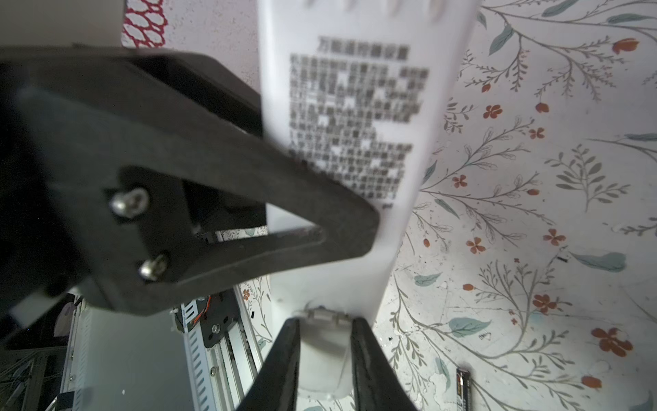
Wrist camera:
| depth of the point at (251, 372) | 29.1 centimeters |
| the point at (160, 266) depth value | 6.6 centimeters |
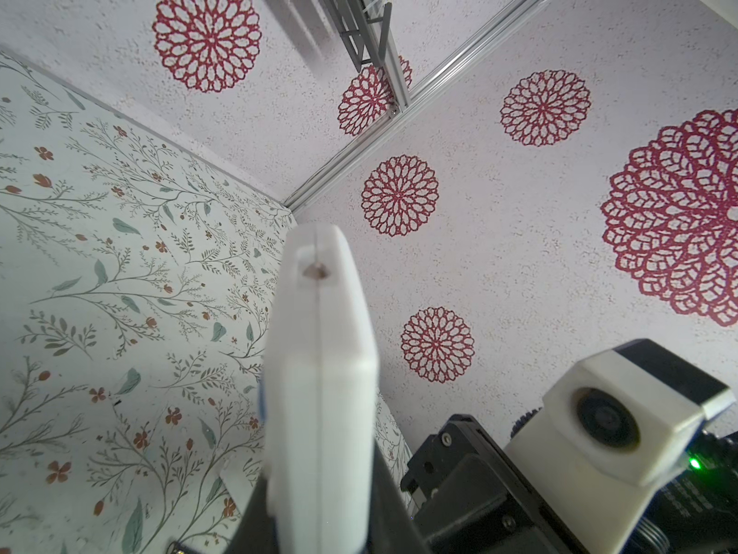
| depth of the point at (220, 316) | 39.8 centimeters |
| the point at (261, 88) depth value | 58.8 centimeters |
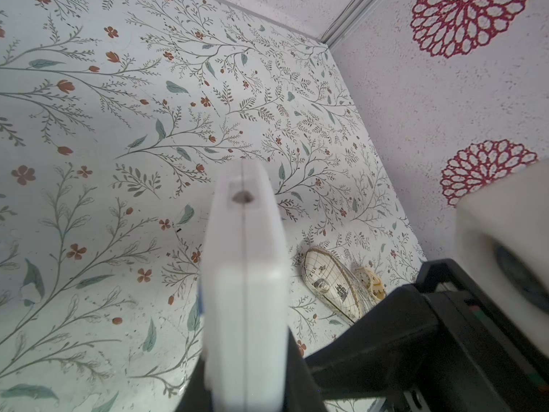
| depth of the point at (345, 249) | 45.5 centimeters |
| the point at (145, 44) depth value | 32.4 centimeters |
